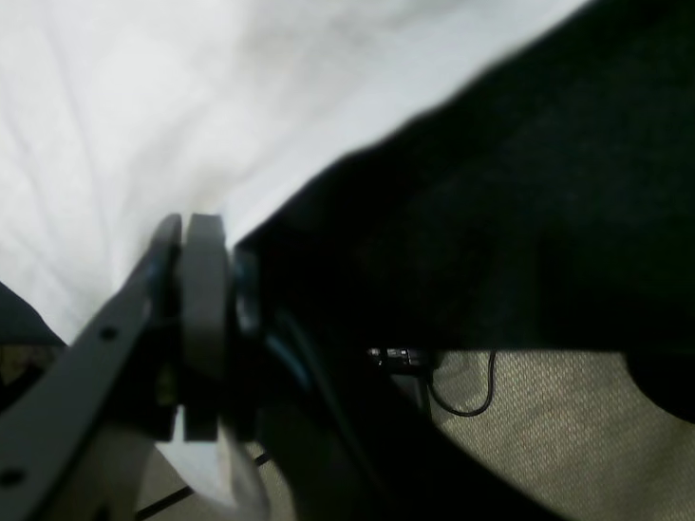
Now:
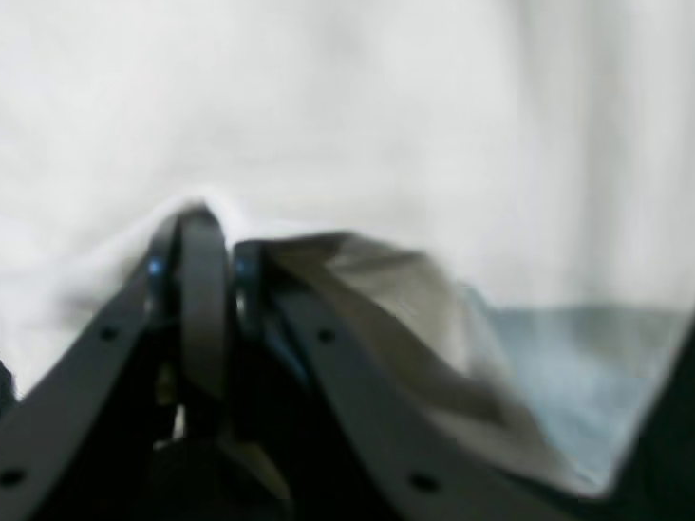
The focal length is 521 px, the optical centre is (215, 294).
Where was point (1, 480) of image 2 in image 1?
on the gripper
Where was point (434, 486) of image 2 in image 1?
on the gripper
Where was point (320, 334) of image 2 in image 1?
on the gripper
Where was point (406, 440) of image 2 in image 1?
on the gripper
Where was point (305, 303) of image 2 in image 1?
on the gripper
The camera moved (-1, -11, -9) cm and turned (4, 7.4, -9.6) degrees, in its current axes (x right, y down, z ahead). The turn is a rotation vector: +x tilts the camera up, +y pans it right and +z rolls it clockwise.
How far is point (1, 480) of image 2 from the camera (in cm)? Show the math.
Match in image 1: it moves with the camera, so can't triangulate
Estimated depth ≈ 5.8 cm
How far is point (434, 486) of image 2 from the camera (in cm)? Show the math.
Match in image 1: it moves with the camera, so can't triangulate
Estimated depth ≈ 5.8 cm
